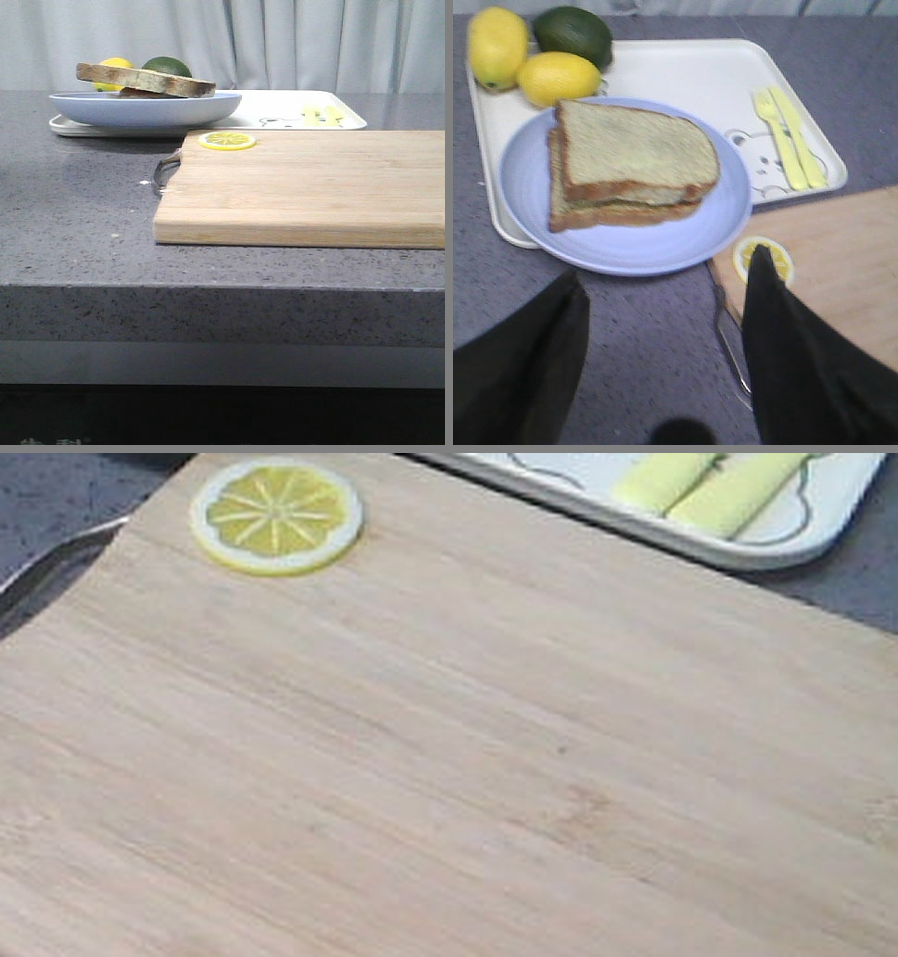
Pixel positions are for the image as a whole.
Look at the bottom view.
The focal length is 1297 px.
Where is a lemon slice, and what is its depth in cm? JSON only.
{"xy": [278, 515], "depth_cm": 43.4}
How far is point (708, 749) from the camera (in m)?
0.38
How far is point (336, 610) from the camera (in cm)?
41.2
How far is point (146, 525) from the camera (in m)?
0.43
